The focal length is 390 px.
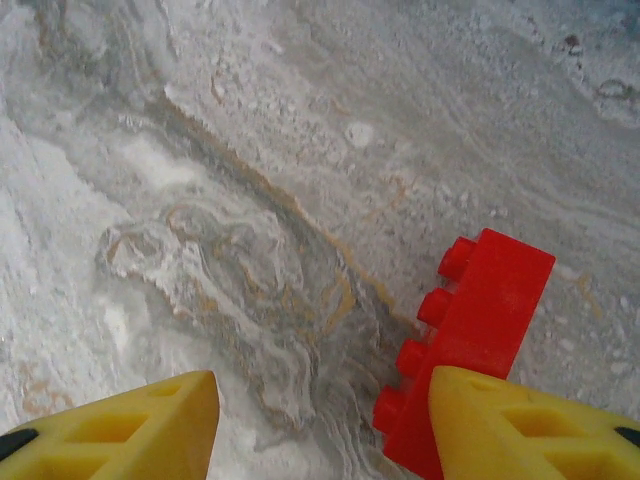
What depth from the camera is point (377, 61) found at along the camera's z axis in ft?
0.502

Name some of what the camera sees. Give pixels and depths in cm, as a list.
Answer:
- red brick (480, 320): 9.9 cm
- marbled table (251, 200): 14.8 cm

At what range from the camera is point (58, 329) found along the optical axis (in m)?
0.148

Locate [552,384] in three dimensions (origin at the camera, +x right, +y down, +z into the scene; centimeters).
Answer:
(7.2, 4.5, 12.1)

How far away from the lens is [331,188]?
0.144 m

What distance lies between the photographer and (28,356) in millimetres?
147

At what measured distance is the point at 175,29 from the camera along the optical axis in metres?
0.170

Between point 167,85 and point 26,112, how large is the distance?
67mm

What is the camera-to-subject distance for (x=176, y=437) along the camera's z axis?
6.9 cm

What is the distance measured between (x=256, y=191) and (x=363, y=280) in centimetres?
5.2

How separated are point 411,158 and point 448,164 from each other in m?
0.013

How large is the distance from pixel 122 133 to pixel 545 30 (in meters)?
0.172

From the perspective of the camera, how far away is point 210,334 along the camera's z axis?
0.456ft

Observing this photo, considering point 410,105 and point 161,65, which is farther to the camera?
point 161,65

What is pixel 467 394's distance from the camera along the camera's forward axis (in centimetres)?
7.5

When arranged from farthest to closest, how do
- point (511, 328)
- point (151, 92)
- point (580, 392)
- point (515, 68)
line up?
point (151, 92), point (515, 68), point (580, 392), point (511, 328)

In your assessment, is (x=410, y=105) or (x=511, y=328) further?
(x=410, y=105)

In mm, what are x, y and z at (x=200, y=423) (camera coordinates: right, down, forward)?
(-25, 38, 81)
